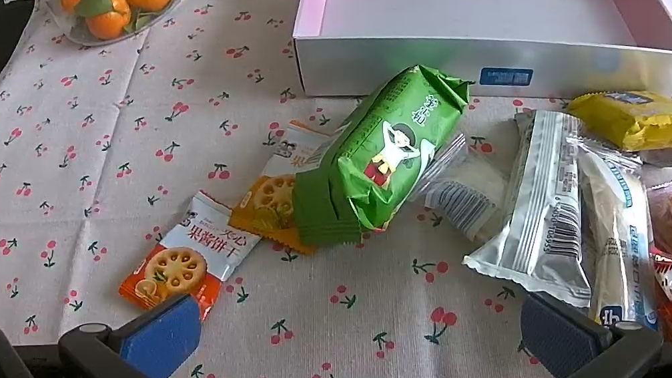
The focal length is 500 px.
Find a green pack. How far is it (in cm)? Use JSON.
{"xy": [366, 174], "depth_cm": 21.2}
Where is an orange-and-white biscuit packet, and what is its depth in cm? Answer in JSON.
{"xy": [203, 250], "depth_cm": 24.0}
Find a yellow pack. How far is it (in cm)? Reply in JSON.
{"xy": [632, 120], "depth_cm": 21.8}
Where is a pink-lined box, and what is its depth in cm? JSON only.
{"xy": [518, 3], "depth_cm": 35.7}
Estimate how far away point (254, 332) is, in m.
0.223
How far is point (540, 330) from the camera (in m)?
0.121
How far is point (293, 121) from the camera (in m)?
0.299
